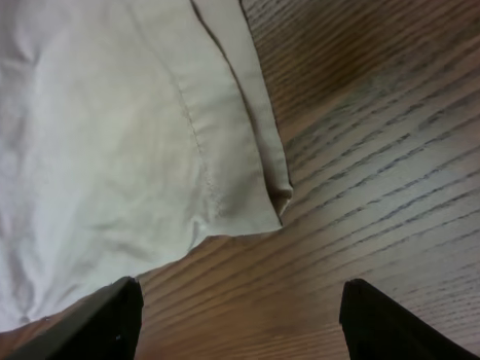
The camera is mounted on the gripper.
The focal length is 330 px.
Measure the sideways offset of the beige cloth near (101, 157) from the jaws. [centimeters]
Left: 7.6 cm
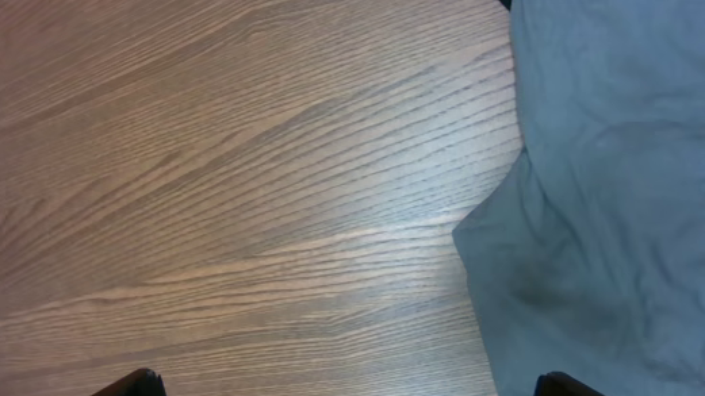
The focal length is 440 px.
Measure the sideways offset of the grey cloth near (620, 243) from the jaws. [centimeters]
Right: 19.4 cm
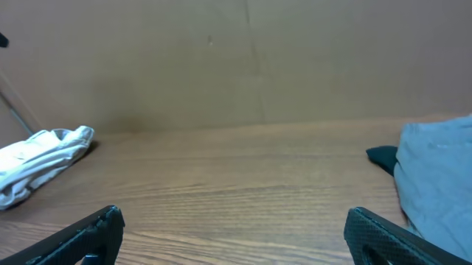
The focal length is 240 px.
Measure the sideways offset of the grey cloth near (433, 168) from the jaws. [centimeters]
Right: 28.1 cm
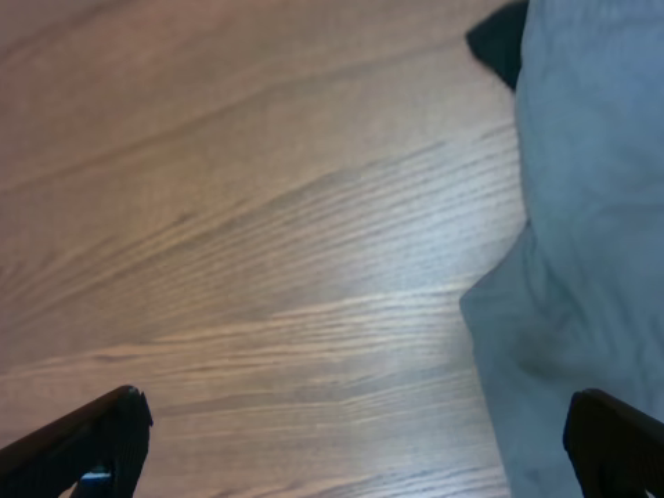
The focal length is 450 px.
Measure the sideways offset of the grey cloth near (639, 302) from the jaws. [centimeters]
Right: 20.4 cm
